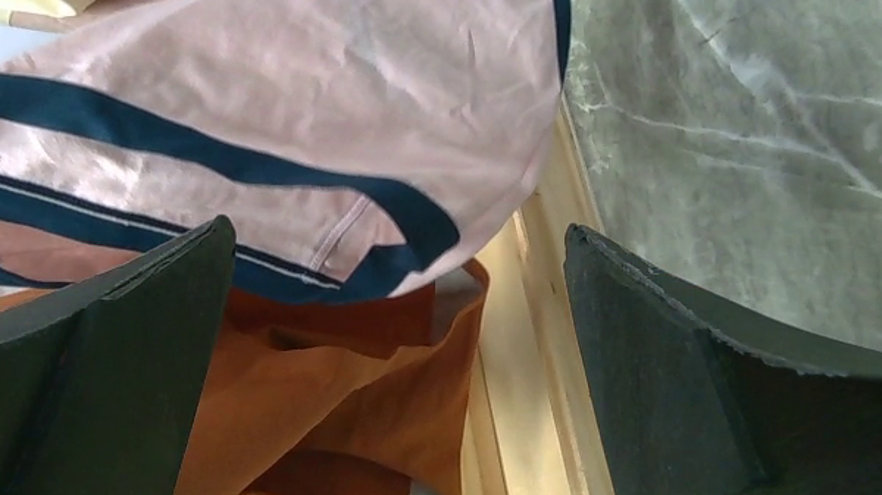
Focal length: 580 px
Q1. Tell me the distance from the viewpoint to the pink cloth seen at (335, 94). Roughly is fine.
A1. About 8 inches

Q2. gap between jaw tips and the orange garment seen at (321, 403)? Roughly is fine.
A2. About 5 inches

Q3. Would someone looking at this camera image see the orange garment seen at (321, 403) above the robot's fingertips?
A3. No

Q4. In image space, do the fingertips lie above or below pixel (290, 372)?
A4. Above

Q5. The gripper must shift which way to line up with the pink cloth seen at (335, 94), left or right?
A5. Left

